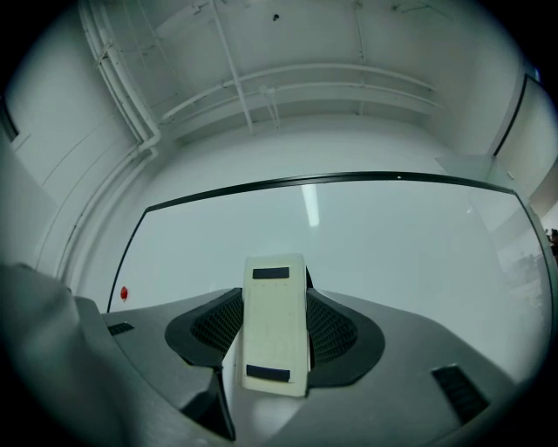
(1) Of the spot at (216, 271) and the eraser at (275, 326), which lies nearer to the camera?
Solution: eraser at (275, 326)
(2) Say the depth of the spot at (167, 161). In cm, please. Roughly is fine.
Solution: 152
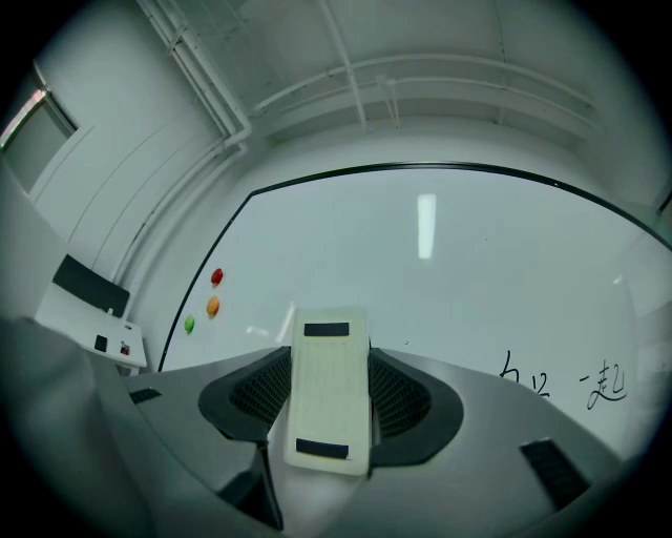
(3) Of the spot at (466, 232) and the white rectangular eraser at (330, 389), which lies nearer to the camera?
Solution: white rectangular eraser at (330, 389)
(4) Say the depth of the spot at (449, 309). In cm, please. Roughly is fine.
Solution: 11
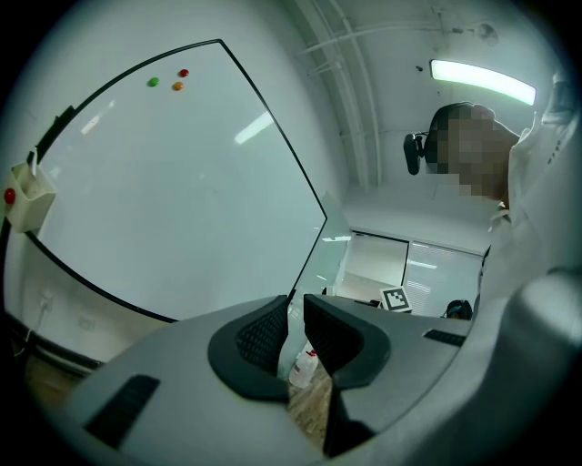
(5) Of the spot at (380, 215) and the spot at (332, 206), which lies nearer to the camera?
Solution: spot at (332, 206)
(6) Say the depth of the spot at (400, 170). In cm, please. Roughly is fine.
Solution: 198
